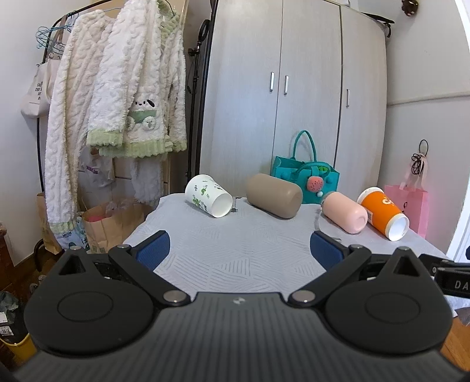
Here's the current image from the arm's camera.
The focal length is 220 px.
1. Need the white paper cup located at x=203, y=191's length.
Roughly 10 cm.
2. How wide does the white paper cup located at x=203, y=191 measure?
Roughly 6 cm.
